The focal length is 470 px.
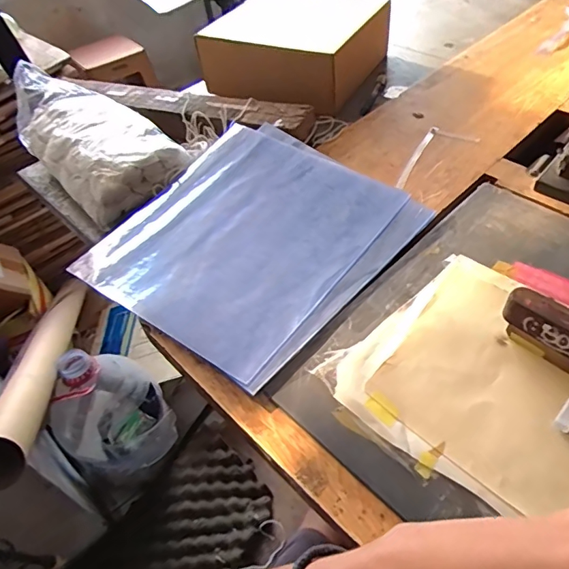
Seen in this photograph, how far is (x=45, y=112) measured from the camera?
0.753 m

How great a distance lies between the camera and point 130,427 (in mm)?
1166

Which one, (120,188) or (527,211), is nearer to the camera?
(527,211)

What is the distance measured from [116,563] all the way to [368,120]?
1154 mm

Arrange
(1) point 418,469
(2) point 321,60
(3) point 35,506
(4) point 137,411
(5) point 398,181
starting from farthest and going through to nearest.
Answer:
(4) point 137,411
(3) point 35,506
(2) point 321,60
(5) point 398,181
(1) point 418,469

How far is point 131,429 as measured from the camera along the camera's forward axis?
3.818 feet

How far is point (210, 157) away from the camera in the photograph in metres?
0.660

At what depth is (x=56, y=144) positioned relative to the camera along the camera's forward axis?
0.687m

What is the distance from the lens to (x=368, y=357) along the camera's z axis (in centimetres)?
44.3

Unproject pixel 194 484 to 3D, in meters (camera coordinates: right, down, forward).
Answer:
(-0.223, 0.497, 1.207)

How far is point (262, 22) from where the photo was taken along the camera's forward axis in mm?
929

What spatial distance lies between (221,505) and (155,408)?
0.289 metres

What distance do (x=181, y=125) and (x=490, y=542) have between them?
71.5 centimetres

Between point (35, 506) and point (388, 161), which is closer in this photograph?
point (388, 161)

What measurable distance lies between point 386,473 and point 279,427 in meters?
0.096

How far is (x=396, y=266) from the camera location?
0.514 m

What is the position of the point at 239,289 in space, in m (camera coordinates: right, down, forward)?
(-0.048, 0.005, 0.515)

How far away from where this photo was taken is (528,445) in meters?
0.373

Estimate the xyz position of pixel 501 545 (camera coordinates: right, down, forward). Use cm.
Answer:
(9.4, 11.3, 20.5)

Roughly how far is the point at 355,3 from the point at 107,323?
47.74 inches

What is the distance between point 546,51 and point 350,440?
0.812 meters

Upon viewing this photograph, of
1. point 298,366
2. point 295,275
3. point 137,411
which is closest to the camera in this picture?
point 298,366

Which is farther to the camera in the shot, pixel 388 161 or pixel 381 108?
pixel 381 108
